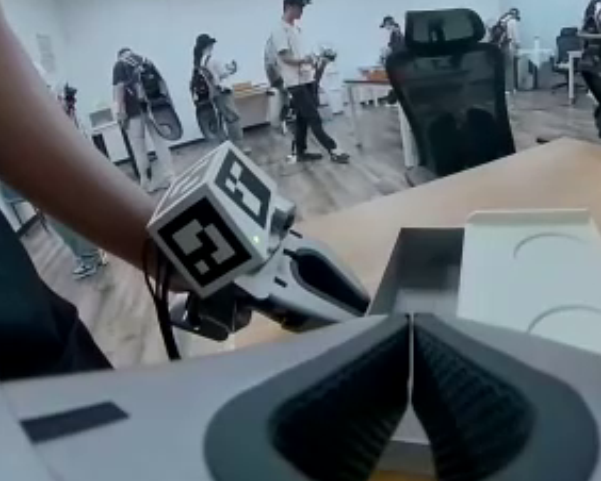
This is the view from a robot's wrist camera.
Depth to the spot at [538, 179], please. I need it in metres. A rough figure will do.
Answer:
Roughly 0.5m.
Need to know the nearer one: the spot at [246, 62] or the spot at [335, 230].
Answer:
The spot at [335, 230].
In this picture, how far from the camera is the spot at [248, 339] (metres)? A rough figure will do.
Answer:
Roughly 0.4m.
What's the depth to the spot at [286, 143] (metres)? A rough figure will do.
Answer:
Roughly 4.3m.
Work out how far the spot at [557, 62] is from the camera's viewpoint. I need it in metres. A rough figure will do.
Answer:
Roughly 3.7m.
